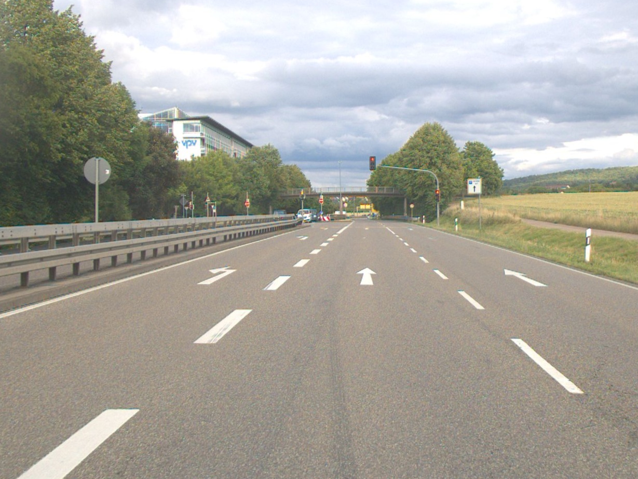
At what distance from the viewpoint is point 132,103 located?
57.4m

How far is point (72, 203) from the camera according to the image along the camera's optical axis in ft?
172

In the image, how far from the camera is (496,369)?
313 inches

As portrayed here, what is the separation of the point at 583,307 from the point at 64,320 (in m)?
7.70

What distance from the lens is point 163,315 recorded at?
12.2 metres

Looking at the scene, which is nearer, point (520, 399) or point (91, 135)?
point (520, 399)

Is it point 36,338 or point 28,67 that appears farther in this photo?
point 28,67

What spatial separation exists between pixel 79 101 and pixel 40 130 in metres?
6.73

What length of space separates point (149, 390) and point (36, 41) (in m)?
42.7

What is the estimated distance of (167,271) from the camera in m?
20.5

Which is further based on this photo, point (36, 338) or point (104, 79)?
point (104, 79)

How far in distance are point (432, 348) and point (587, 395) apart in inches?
101

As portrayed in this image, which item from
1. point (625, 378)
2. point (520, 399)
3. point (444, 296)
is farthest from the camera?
point (444, 296)

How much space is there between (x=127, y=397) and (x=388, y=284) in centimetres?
1053

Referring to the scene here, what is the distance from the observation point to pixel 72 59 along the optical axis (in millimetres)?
47120

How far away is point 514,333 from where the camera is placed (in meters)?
10.3

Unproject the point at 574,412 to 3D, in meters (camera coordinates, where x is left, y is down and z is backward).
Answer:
(-1.94, 1.25, -6.29)

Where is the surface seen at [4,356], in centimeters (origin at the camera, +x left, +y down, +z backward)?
(322, 114, -895)

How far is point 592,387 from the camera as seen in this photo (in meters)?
7.14

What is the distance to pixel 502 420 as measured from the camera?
6.07m

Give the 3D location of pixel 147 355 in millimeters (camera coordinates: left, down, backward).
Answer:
(1761, 1140, -8875)

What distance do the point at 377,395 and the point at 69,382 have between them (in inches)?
109

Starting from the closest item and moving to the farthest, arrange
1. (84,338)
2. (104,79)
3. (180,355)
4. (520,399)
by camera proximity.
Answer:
1. (520,399)
2. (180,355)
3. (84,338)
4. (104,79)
